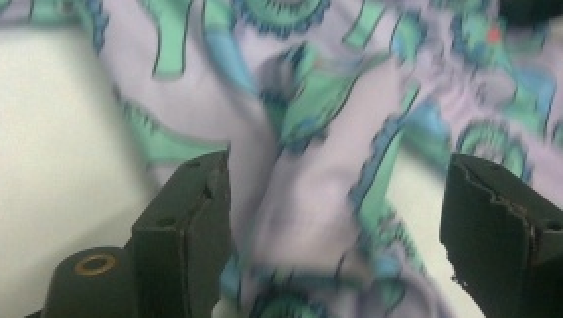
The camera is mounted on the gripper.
the point at (516, 194) depth (from camera) (metres): 0.080
the point at (66, 168) to the point at (514, 249) dist (metres): 0.134
farther-by the point at (417, 137) vs the point at (66, 168) (metres): 0.042
the point at (514, 249) depth (metres): 0.073
estimated depth of the point at (76, 52) (metres): 0.169
the point at (54, 62) z distance from camera (metres): 0.164
the point at (182, 127) distance from viewpoint (metres): 0.155
